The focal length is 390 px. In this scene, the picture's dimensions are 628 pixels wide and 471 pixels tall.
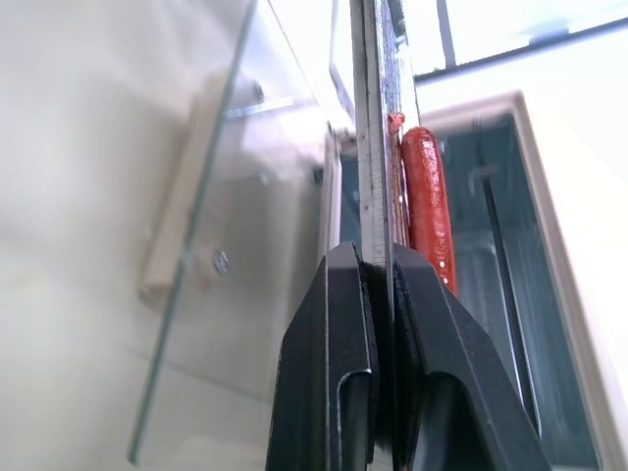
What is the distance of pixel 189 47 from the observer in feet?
0.822

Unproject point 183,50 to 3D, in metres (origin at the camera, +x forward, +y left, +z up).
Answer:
(0.243, 0.080, 0.117)

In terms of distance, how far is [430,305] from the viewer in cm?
6.5

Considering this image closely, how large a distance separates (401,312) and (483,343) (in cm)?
1.4

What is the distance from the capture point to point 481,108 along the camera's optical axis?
27.5 centimetres

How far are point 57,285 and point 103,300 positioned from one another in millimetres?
22

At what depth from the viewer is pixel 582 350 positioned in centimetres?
18.1

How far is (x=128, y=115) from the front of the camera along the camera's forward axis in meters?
0.191

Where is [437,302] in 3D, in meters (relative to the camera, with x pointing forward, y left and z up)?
(0.066, -0.022, -0.012)

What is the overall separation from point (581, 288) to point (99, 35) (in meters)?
0.264

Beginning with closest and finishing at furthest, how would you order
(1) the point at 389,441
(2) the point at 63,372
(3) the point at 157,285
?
(1) the point at 389,441
(2) the point at 63,372
(3) the point at 157,285

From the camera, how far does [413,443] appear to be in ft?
0.199

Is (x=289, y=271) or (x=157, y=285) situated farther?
(x=289, y=271)

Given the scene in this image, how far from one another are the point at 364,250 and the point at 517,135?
0.229 m

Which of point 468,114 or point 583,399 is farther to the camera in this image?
point 468,114

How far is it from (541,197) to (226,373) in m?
0.212

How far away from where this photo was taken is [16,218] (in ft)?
0.435

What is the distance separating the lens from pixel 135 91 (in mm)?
199

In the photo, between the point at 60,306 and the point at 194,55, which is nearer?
the point at 60,306

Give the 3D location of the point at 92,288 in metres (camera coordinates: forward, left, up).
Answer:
(0.157, 0.088, -0.022)

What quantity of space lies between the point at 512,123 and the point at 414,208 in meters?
0.186

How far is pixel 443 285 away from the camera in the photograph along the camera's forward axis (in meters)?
0.072

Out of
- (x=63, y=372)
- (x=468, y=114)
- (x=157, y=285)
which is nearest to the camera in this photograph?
(x=63, y=372)
